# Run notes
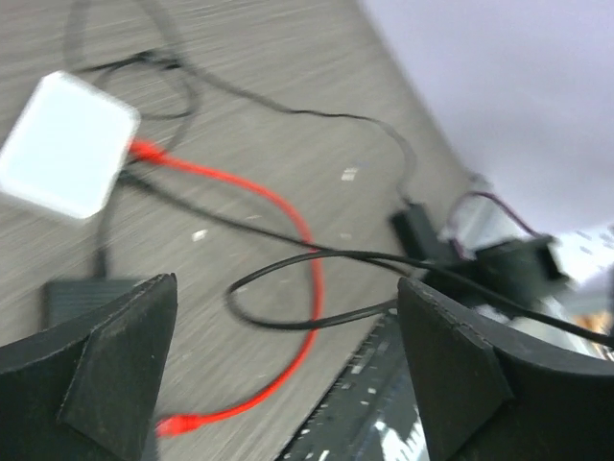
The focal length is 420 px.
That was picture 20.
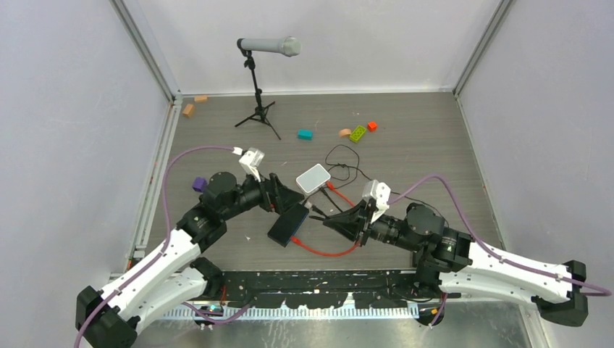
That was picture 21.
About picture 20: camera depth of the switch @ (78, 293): 26.7 cm.
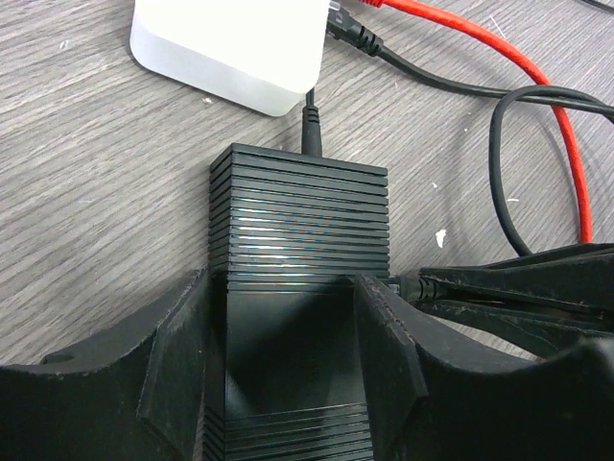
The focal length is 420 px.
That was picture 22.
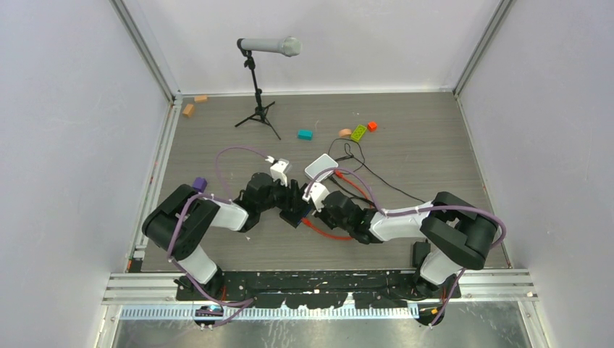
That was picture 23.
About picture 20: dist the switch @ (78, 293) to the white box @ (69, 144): 11.2 cm.
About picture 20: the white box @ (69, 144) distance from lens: 29.8 cm.
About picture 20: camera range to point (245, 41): 49.2 cm.
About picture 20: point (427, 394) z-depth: 11.4 cm.
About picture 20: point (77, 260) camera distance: 29.7 cm.
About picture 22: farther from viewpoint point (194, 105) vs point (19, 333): Point (194, 105).
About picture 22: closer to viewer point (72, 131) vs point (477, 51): Point (72, 131).
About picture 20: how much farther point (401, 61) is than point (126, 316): 62.9 cm.
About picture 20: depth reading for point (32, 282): 27.5 cm.
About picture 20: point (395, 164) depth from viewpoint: 60.5 cm.
